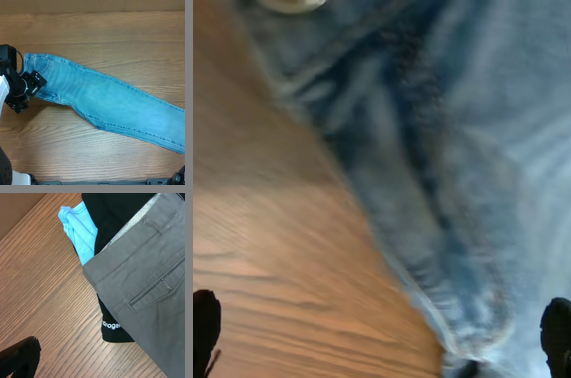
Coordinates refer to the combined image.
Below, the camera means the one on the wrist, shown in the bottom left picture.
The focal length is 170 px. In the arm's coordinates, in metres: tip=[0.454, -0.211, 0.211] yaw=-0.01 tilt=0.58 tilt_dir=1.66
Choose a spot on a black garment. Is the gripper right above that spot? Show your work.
Black garment: pixel (118, 329)
Where the gripper would land: (124, 322)
Offset right in the image ≈ -0.010 m
Offset up in the image ≈ -0.013 m
Image right, in the arm's axes = (cos(yaw), sin(yaw)) = (cos(-0.01), sin(-0.01)) = (1.000, -0.010)
Image up, in the arm's axes = (-sin(yaw), cos(yaw)) = (0.010, 1.000)
Move = offset right * image right + offset up * image up = -0.010 * (1.000, -0.010) + (-0.013) * (0.010, 1.000) = (-0.010, -0.013) m
Target = tip + move = (0.454, -0.211) + (-0.010, -0.013) = (0.444, -0.224) m
Length of the move = sqrt((-0.010)^2 + (-0.013)^2) = 0.016 m
Lined up (within 0.02 m)? 0.016 < 0.02, so yes
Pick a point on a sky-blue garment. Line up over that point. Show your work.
Sky-blue garment: pixel (77, 231)
Where the gripper would land: (124, 322)
Offset right in the image ≈ -0.091 m
Offset up in the image ≈ 0.168 m
Image right, in the arm's axes = (cos(yaw), sin(yaw)) = (cos(-0.01), sin(-0.01)) = (1.000, -0.010)
Image up, in the arm's axes = (-sin(yaw), cos(yaw)) = (0.010, 1.000)
Move = offset right * image right + offset up * image up = -0.091 * (1.000, -0.010) + 0.168 * (0.010, 1.000) = (-0.089, 0.169) m
Target = tip + move = (0.454, -0.211) + (-0.089, 0.169) = (0.365, -0.042) m
Length of the move = sqrt((-0.089)^2 + 0.169^2) = 0.191 m
Lined up before moving (within 0.02 m)? 0.191 >= 0.02, so no
